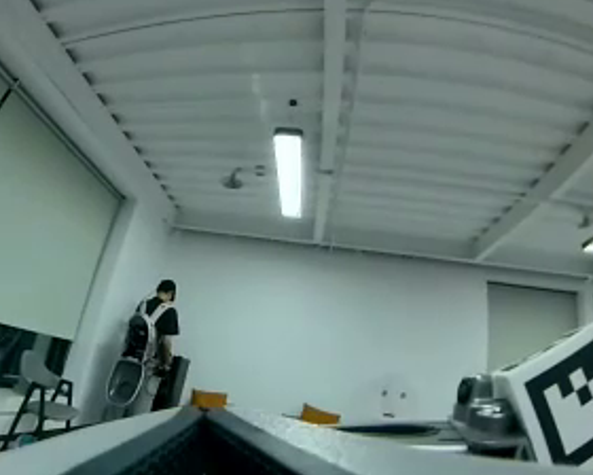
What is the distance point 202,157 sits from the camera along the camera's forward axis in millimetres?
2969

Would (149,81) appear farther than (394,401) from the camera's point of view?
No

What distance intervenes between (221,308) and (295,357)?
1.04m

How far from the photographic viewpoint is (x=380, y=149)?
2637mm

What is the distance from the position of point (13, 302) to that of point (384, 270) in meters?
3.87

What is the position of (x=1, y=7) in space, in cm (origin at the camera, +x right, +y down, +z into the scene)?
(-165.5, -147.4, 115.0)

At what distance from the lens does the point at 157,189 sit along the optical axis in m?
3.49

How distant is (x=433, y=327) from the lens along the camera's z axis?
12.151 ft

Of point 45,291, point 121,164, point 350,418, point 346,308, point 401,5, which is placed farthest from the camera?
point 346,308

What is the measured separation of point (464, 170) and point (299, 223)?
1.96m

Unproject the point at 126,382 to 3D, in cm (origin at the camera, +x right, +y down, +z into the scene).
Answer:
(-155.6, 140.7, 255.3)

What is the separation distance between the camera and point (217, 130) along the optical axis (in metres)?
2.58

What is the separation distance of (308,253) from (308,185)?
108.9 cm

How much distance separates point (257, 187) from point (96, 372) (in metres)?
2.55

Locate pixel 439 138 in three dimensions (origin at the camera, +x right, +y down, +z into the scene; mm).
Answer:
(1109, -740, 2440)

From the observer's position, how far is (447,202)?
3203mm

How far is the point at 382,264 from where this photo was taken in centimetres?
401.7

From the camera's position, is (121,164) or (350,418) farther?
(350,418)

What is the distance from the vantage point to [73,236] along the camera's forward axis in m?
2.42

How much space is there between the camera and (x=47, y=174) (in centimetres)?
204.4

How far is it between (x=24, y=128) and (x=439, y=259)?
4.53 m

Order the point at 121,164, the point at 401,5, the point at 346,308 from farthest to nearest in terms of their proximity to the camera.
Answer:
the point at 346,308 > the point at 121,164 > the point at 401,5
